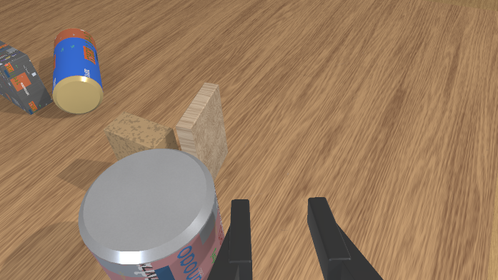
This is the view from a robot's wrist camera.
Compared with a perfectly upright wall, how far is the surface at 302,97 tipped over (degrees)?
90 degrees
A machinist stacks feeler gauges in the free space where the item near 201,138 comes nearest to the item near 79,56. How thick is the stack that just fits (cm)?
15.6 centimeters
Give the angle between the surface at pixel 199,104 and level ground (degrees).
1 degree
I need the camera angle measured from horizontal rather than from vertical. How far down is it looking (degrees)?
46 degrees
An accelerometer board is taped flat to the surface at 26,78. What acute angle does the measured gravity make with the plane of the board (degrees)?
0 degrees
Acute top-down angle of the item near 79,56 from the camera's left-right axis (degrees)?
67 degrees
